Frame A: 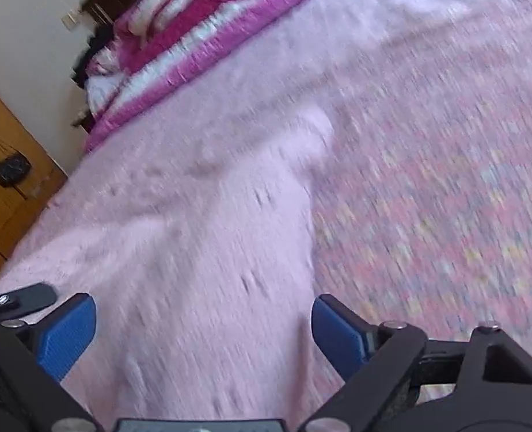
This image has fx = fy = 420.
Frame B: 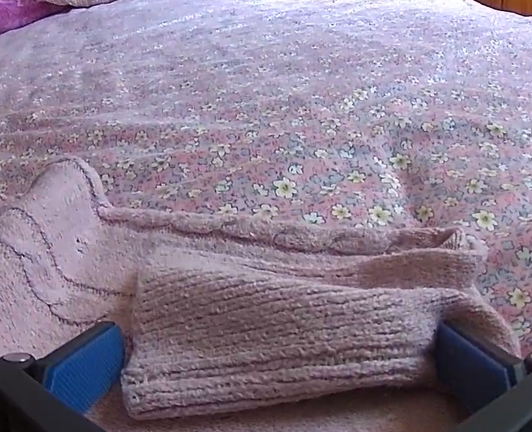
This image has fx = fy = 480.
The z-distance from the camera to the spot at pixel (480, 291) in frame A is 152 millimetres.
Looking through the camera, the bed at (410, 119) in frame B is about 294 millimetres away.
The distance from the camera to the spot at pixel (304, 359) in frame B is 134 millimetres.
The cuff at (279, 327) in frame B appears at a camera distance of 139 millimetres.
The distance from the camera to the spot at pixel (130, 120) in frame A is 1263 millimetres.
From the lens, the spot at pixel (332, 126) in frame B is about 294 millimetres away.
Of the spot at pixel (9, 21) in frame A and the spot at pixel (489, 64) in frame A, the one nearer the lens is the spot at pixel (489, 64) in frame A.
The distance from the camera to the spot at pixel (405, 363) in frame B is 130 millimetres.
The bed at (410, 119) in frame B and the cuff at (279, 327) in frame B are 201 millimetres apart.
